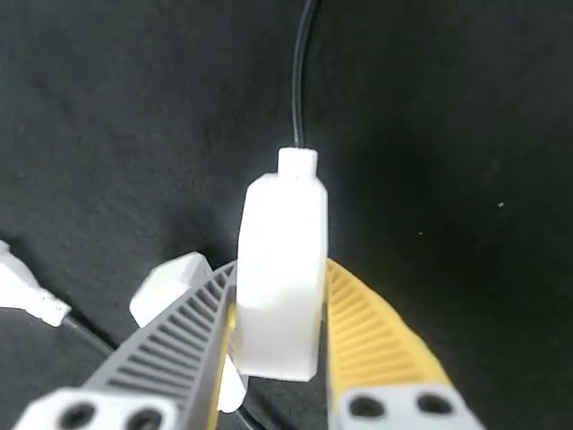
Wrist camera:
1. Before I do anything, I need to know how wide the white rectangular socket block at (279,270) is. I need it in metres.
0.022m
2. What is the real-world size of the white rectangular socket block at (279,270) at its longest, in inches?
2.3in
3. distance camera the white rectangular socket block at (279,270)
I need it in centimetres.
9.9cm
